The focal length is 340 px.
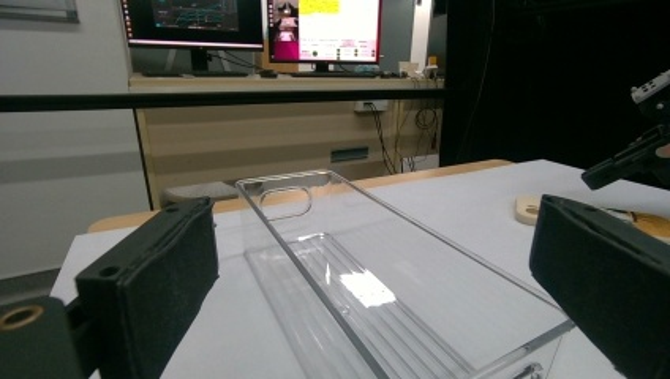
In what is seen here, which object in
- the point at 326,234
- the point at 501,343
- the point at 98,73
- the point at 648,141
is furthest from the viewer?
the point at 98,73

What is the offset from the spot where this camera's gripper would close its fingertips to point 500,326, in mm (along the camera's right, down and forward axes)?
(82, 70, 77)

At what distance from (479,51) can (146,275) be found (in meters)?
1.689

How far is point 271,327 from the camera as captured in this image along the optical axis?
0.816 feet

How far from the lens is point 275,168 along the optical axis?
1.605 m

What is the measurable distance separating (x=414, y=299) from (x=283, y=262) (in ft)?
0.374

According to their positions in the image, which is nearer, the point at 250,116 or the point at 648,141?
the point at 648,141

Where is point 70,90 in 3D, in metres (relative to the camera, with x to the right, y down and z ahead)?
(-0.881, -0.325, 1.126)

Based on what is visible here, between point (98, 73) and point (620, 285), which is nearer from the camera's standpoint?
point (620, 285)

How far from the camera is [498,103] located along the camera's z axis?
157.7 centimetres

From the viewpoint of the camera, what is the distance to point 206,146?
4.652ft

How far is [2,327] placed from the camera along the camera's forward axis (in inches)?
2.04

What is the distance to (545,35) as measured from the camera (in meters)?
1.433

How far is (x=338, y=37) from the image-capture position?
1.863 meters

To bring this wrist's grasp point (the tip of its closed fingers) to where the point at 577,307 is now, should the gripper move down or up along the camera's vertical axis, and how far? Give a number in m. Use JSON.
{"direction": "down", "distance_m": 0.020}

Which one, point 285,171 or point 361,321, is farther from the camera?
point 285,171

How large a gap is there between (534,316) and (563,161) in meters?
1.559

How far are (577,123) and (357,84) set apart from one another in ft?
3.054

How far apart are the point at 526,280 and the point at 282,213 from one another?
232mm

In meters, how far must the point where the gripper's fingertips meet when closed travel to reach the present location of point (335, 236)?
0.244

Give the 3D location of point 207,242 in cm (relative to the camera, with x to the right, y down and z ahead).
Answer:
(-3.3, 1.4, 8.8)

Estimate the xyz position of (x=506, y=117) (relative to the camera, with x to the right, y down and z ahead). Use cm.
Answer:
(81.0, -33.9, 162.2)

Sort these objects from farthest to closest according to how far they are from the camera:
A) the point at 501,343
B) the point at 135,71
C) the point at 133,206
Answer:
the point at 135,71 → the point at 133,206 → the point at 501,343

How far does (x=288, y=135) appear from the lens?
5.145 ft

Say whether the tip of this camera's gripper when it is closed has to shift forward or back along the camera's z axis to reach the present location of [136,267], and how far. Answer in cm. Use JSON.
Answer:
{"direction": "back", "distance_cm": 5.3}

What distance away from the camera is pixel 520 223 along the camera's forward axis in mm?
424

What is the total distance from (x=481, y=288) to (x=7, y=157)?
1.483 metres
